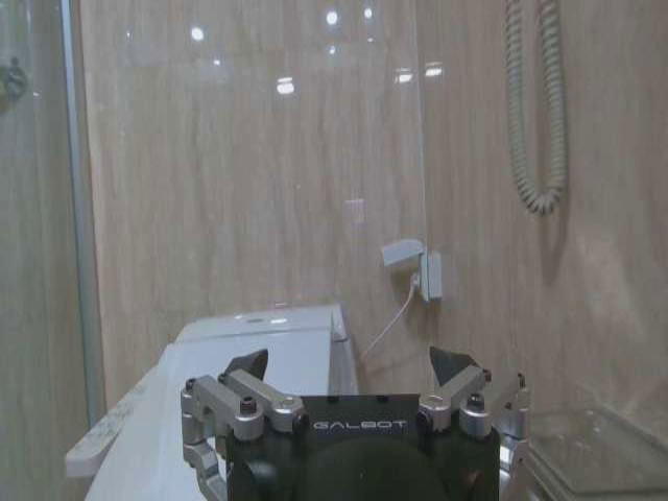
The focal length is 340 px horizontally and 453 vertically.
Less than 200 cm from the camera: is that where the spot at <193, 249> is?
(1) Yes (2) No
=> 1
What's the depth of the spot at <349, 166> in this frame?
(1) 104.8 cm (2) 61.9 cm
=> 1
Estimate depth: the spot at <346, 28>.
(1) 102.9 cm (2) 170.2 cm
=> 1
